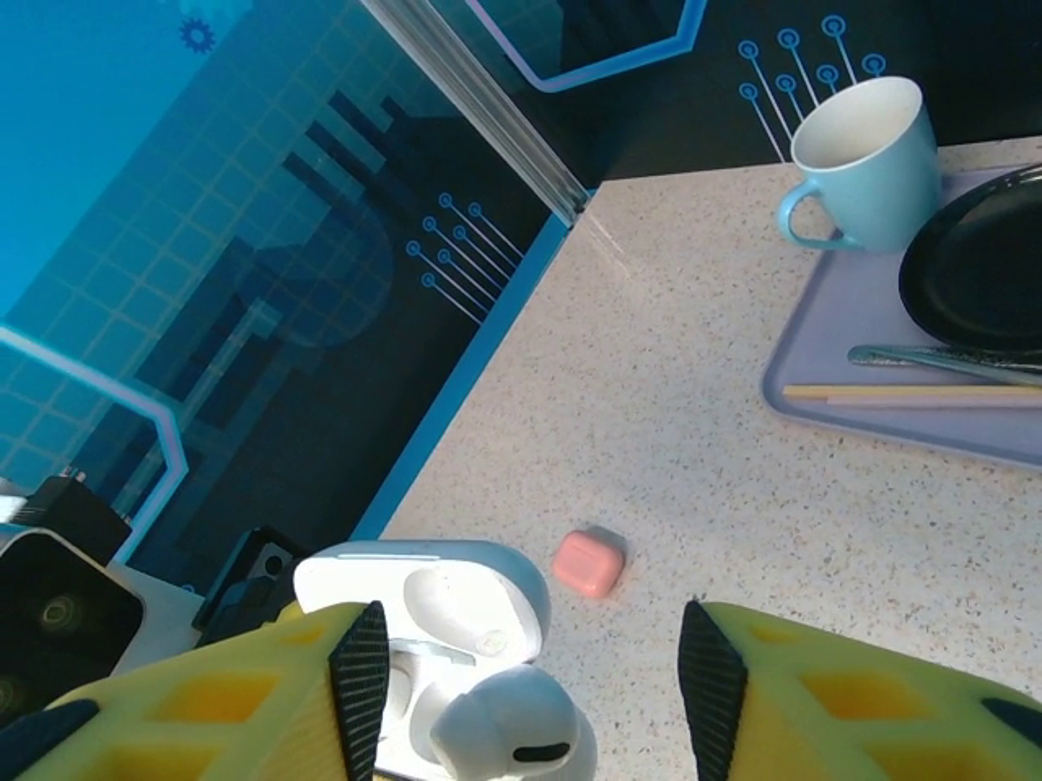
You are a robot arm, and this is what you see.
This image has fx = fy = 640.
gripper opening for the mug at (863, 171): 9.1 centimeters
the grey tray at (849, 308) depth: 47.7 centimeters
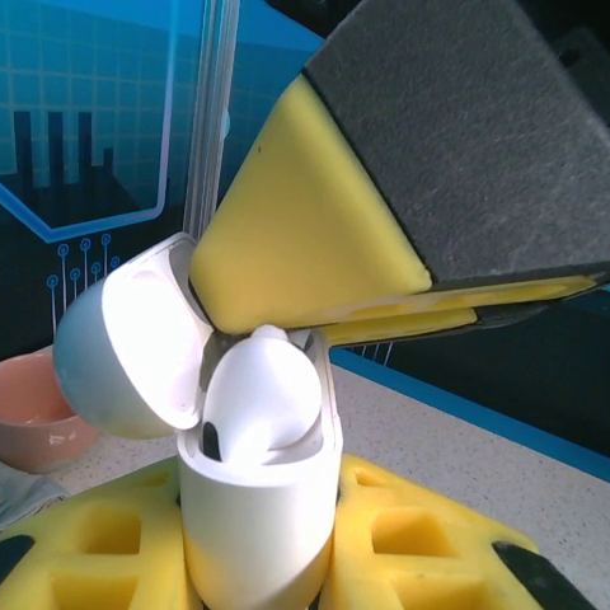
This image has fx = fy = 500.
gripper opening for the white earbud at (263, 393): 1.6 centimeters
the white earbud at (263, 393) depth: 6.7 centimeters
